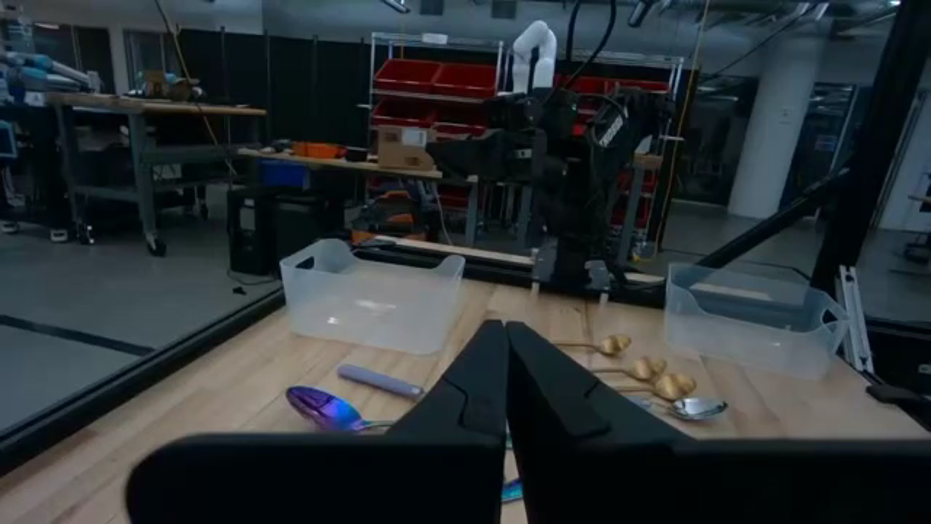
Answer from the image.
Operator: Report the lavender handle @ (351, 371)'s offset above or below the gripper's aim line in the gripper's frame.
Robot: Down: 201 millimetres
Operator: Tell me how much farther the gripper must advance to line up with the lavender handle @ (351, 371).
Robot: 304 millimetres
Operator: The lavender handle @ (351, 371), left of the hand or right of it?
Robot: Left
